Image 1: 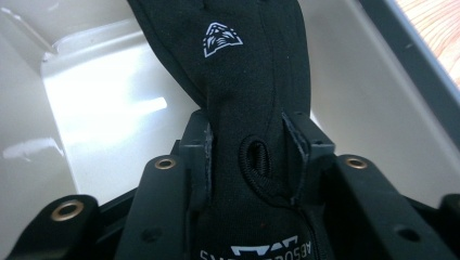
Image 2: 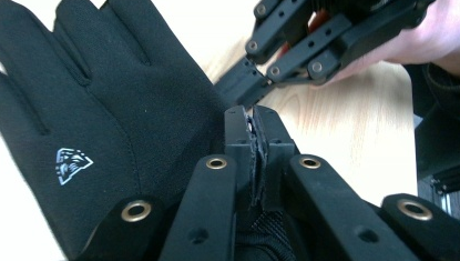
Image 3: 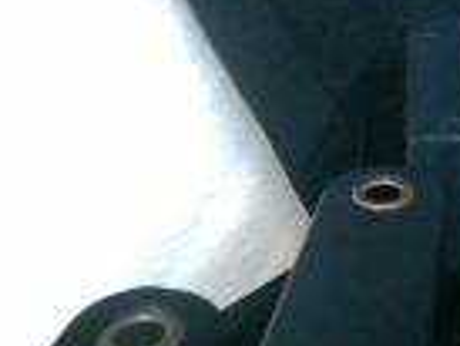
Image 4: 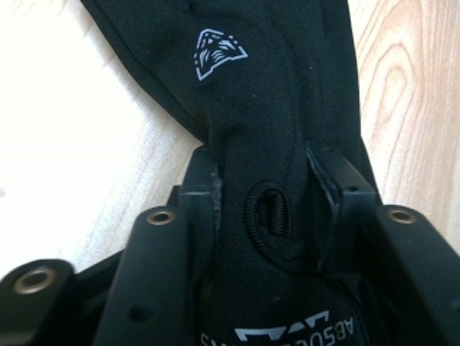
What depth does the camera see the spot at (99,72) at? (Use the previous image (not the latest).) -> About 5 in
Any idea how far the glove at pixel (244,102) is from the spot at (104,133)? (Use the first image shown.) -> About 5 in
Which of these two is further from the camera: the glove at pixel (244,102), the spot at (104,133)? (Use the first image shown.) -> The spot at (104,133)
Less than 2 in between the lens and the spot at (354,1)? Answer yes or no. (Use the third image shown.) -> No
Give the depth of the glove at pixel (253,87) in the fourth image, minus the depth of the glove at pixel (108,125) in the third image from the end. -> -2 in
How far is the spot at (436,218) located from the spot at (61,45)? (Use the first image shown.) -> About 9 in
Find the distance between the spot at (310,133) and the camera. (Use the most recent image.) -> About 4 in
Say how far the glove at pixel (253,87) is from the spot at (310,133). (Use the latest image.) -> About 1 in
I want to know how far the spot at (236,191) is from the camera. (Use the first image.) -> About 3 in
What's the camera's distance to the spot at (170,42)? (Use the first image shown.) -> About 4 in
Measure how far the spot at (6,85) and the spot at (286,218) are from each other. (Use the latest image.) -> About 4 in
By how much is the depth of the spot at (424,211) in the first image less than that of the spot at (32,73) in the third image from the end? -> 3 in
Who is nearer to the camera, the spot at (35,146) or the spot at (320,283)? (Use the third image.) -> The spot at (320,283)
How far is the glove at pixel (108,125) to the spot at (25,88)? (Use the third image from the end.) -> About 2 in
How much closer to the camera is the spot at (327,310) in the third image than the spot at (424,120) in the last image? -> 3 in
